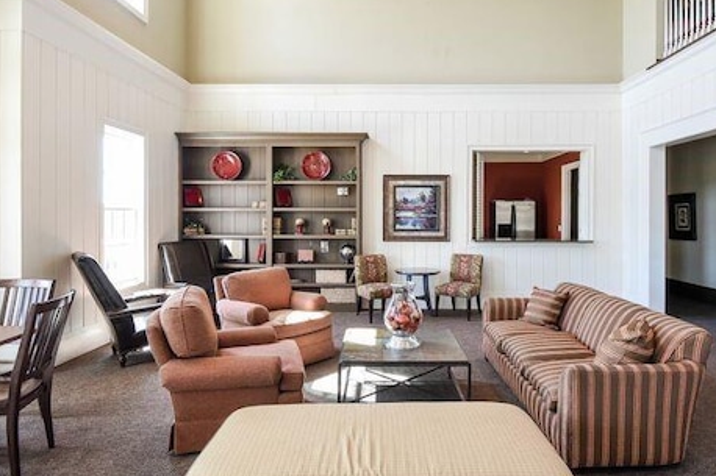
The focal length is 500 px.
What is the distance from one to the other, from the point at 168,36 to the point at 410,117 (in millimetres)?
3383

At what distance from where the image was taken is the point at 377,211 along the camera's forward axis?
700cm

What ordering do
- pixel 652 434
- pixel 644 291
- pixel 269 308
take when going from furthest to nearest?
1. pixel 644 291
2. pixel 269 308
3. pixel 652 434

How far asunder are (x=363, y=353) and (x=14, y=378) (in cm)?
194

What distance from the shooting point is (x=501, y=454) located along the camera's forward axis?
6.36 feet

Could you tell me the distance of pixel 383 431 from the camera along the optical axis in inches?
85.6

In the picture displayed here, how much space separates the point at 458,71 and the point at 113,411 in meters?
5.83

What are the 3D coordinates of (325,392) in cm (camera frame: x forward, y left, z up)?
(381, 23, -116)

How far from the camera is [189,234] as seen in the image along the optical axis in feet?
22.9

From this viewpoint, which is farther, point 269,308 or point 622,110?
point 622,110

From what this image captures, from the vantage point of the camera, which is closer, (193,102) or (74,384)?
(74,384)

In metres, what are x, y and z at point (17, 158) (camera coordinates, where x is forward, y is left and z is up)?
(4.32, 2.81, 0.67)

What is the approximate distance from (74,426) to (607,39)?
754 centimetres

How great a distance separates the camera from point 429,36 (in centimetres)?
696

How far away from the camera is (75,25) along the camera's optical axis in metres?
4.80

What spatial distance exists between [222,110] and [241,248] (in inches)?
78.8

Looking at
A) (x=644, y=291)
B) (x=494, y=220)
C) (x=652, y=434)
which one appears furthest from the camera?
(x=494, y=220)

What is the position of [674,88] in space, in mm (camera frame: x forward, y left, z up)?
(5420, -3654, 1732)

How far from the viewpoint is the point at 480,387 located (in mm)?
3794

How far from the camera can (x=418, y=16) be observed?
696 cm

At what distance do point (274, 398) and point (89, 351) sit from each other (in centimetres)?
293

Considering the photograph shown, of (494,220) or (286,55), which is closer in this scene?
(286,55)

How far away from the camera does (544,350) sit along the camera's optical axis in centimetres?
345
